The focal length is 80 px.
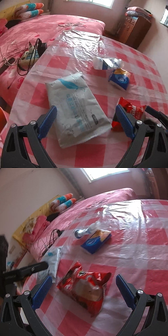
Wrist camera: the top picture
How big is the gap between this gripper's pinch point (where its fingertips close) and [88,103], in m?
0.007

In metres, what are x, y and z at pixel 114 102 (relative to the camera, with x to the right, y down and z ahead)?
(0.071, 0.044, 0.175)

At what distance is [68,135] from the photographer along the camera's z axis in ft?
0.341

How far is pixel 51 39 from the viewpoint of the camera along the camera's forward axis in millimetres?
464

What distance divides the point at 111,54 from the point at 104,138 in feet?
0.934

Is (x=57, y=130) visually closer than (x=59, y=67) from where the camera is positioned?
Yes

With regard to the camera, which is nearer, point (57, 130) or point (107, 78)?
point (57, 130)

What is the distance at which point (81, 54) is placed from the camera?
255 millimetres

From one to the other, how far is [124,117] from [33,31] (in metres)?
0.938

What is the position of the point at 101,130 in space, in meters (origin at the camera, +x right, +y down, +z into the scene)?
(0.028, 0.078, 0.113)

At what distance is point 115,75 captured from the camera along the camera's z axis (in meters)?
0.210

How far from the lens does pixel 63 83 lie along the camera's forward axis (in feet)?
0.475

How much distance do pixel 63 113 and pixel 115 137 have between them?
11.8cm

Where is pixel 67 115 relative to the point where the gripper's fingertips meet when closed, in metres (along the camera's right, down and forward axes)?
(-0.031, 0.015, -0.011)

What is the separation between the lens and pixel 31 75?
6.91 inches

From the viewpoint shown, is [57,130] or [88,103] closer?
[57,130]

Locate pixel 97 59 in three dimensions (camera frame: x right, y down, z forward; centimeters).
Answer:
(3.5, -6.2, 19.6)

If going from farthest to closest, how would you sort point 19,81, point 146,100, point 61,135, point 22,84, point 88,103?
point 19,81 > point 146,100 > point 22,84 > point 88,103 > point 61,135

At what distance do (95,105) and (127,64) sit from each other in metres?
0.234

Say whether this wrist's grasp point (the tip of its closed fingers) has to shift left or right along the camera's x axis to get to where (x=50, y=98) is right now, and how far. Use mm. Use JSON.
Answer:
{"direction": "left", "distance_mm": 61}

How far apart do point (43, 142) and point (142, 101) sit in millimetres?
276

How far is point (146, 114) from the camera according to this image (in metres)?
0.168

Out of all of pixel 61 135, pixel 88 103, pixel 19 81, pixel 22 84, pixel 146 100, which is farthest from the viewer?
pixel 19 81

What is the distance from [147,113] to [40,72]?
32.7cm

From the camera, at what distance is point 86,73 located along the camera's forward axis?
0.209 meters

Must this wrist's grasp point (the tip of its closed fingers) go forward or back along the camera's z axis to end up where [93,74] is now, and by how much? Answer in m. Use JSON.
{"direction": "forward", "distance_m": 0.081}

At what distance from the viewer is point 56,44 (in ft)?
0.880
